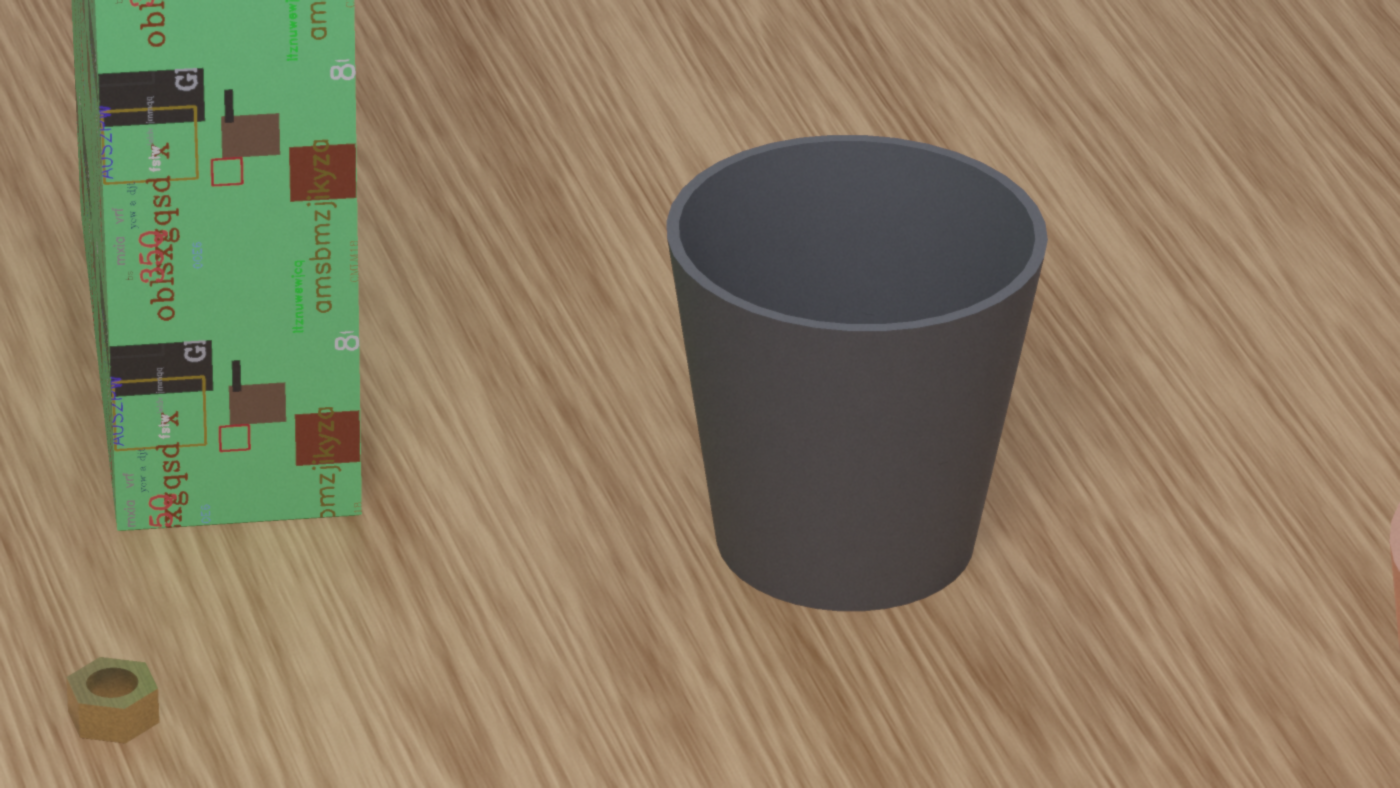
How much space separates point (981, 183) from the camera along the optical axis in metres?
1.44

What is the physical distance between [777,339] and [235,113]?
14.0 cm

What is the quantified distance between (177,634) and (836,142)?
201 mm

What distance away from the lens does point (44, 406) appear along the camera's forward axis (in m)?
1.50

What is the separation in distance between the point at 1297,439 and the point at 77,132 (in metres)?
0.33

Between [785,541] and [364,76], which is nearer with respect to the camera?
[785,541]

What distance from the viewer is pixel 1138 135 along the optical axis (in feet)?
5.35

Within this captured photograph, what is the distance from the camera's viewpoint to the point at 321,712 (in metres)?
1.39

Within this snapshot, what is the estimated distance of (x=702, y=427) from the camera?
142.8 cm

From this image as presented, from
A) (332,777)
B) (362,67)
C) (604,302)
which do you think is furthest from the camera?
(362,67)

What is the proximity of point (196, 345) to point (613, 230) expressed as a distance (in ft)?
0.60

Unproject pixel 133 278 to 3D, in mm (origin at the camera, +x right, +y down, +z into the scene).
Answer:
(-136, -28, 1418)

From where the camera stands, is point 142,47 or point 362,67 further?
point 362,67

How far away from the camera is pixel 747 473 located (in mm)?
1417

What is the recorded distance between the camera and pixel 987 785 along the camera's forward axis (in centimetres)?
137.5

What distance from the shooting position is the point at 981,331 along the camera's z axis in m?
1.39

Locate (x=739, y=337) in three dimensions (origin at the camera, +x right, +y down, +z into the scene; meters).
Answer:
(0.009, -0.013, 1.389)

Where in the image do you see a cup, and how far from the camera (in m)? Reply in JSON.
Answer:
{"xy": [852, 411], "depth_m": 1.391}
